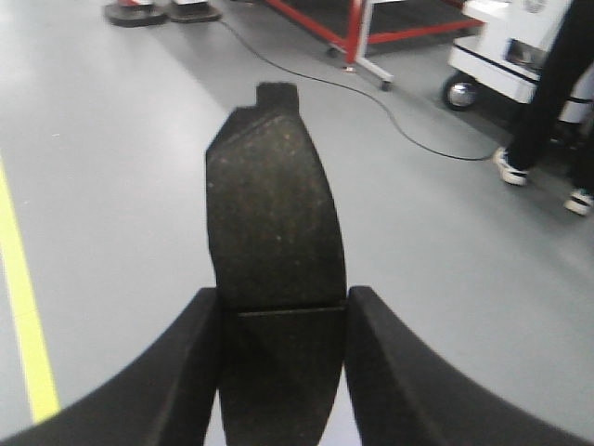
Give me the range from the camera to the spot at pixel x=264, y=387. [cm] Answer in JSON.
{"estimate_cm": 12.1}

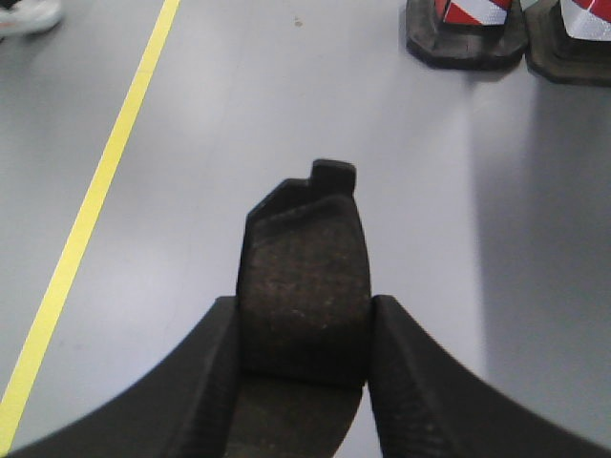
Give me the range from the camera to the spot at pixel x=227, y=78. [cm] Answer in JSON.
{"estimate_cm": 148.9}

